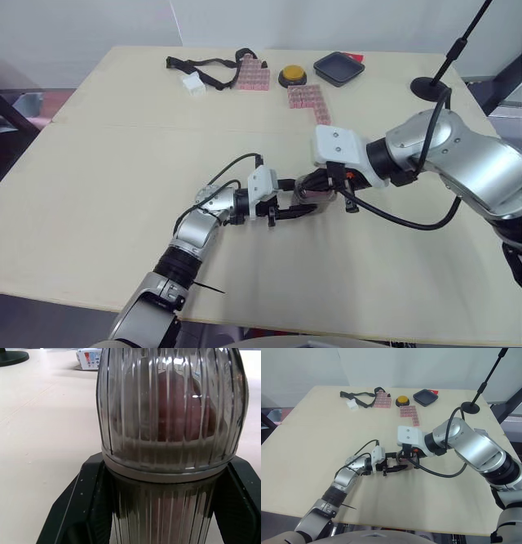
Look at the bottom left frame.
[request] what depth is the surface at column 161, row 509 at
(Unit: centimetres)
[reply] 7.2 centimetres
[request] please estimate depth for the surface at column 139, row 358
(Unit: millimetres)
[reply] 64 millimetres
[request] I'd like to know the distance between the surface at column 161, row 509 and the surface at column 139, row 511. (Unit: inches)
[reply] 0.3 inches
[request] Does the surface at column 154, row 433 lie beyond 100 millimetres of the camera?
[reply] nope
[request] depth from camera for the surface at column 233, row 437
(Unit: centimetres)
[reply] 6.5 centimetres
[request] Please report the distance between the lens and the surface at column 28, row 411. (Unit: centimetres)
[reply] 27.9 centimetres
